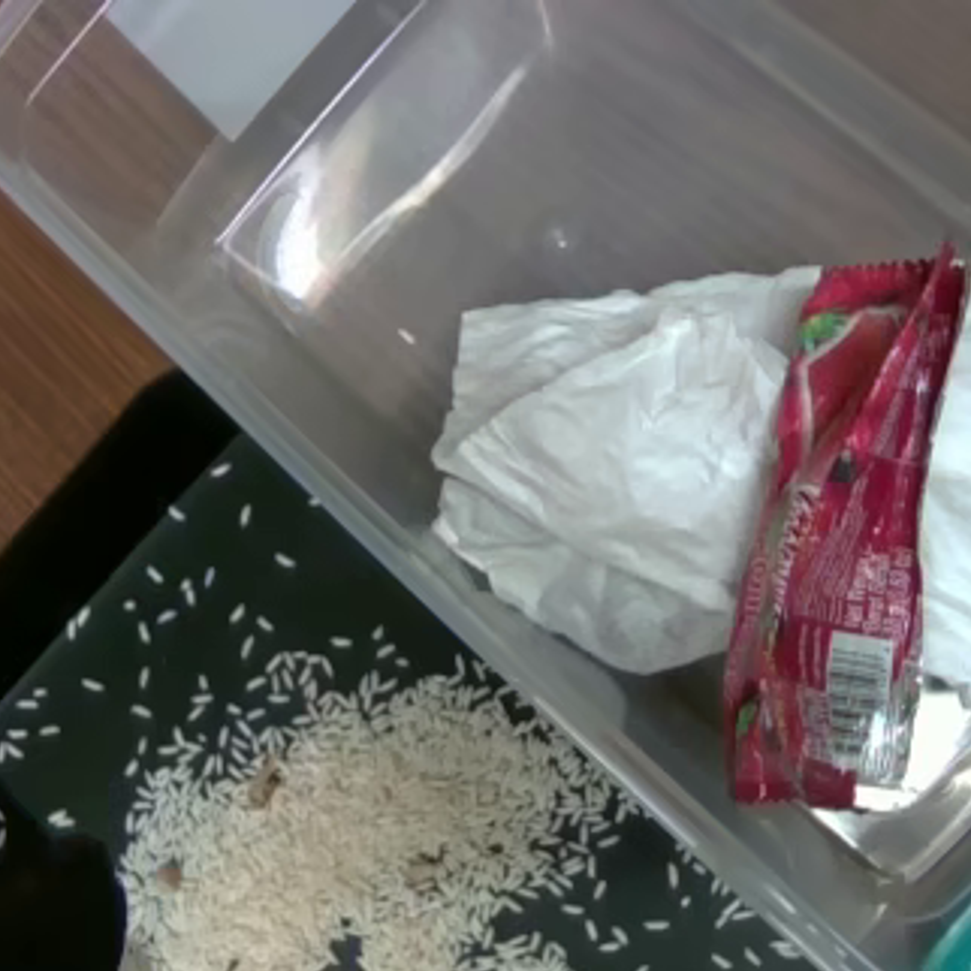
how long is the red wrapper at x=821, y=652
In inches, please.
Around 4.9in, longest side.
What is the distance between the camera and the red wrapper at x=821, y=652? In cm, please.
About 24.0cm.
